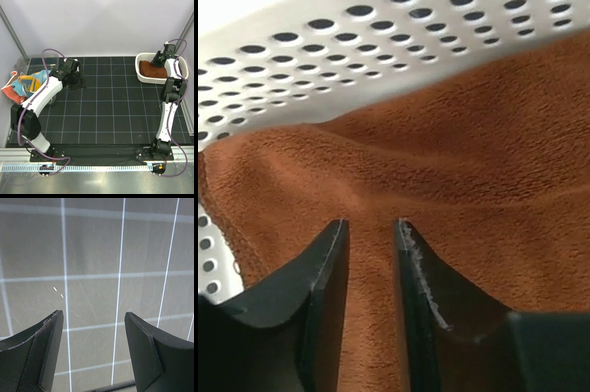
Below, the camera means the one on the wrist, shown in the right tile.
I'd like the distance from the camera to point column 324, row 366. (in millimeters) 97 millimeters.
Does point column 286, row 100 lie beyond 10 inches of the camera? No
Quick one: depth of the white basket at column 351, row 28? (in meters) I'd estimate 0.123 meters.
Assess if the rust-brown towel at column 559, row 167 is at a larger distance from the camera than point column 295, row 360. Yes
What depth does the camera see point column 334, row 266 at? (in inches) Estimated at 4.3 inches.
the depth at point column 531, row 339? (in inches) Approximately 1.3 inches.
